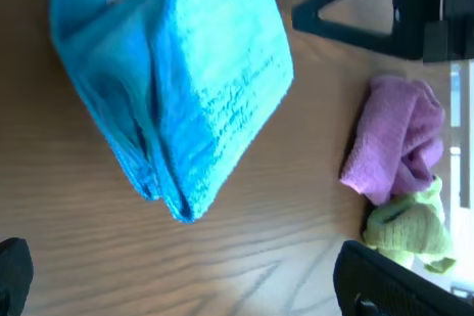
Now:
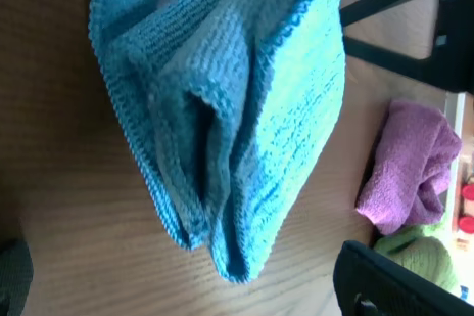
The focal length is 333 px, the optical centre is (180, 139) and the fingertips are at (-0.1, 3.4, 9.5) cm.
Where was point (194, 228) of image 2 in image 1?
[140, 174]
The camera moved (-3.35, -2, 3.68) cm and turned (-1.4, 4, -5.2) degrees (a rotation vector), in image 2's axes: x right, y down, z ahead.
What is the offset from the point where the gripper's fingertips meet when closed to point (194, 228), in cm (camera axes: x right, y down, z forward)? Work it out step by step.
Match in image 1: (140, 174)
Lens distortion: small
With the camera's turn undone = (140, 174) rotated by (1.4, -4, 5.2) degrees = (114, 161)
Parallax in x = 114 - 194 = -80 px
Pixels from centre = 114 - 180 = -66 px
Depth = (focal length * move right - pixels from centre * move ahead) / parallax = (333 * (-3.35) - (-66) * 3.68) / (-80) = (-1115.55 - (-242.88)) / (-80) = -872.67 / (-80) = 10.9 cm
Right of the camera = (x - centre x) * depth / focal length = (194 - 180) * 10.9 / 333 = 0.5 cm
Down from the camera = (y - centre y) * depth / focal length = (228 - 139) * 10.9 / 333 = 2.9 cm
From the fingertips = (right, down, depth) - fingertips = (0.5, 2.9, 10.9) - (-0.1, 3.4, 9.5) = (0.6, -0.5, 1.4) cm
Between the fingers? no
